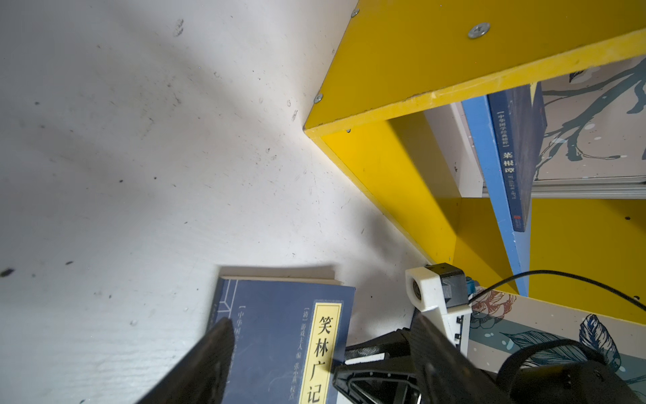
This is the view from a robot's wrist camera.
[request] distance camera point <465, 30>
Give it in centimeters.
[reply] Around 13.9 cm
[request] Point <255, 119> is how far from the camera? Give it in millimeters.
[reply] Around 183 mm
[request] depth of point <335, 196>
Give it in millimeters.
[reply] Around 253 mm
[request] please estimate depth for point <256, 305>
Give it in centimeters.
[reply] Around 17.3 cm
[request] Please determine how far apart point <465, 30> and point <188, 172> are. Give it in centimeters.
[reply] Around 19.4 cm
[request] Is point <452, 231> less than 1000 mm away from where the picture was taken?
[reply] Yes
